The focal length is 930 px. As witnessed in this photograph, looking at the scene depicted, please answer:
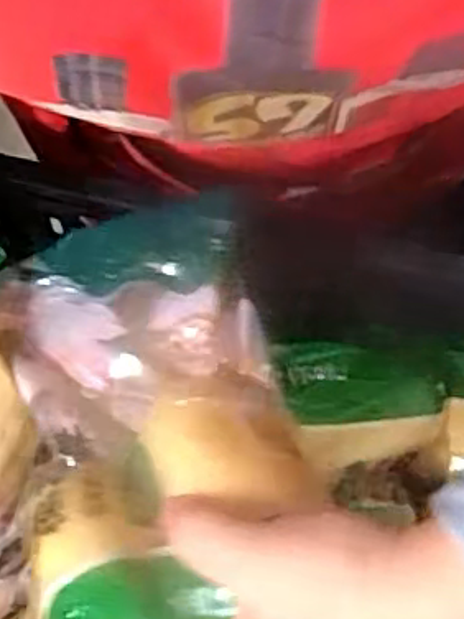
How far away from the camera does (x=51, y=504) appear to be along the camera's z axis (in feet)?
1.163

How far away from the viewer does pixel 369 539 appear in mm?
295

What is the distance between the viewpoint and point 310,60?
0.273 metres

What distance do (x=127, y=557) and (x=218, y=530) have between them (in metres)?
0.044

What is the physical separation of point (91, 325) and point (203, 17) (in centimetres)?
21.5

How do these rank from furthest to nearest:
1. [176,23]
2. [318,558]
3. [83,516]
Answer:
[83,516]
[318,558]
[176,23]

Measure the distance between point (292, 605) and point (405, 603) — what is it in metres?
0.036

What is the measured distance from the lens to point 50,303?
0.454 m

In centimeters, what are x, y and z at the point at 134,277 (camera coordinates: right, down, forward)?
(-4.8, -1.5, 44.9)

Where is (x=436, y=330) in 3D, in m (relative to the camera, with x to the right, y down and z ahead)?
(0.129, 0.014, 0.606)

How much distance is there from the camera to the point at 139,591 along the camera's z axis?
32.6cm

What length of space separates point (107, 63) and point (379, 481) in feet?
1.104

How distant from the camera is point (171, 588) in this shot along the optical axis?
0.328 m

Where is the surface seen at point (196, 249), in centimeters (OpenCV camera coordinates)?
(-1.7, -2.8, 44.2)

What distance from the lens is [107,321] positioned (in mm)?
445

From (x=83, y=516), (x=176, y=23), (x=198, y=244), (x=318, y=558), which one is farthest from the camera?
(x=198, y=244)

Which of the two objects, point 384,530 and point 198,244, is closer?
point 384,530

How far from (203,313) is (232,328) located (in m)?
0.017

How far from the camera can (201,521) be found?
0.319 metres

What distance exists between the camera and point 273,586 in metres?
0.297

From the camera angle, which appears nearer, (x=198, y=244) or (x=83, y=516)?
(x=83, y=516)

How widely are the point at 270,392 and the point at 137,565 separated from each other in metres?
0.112
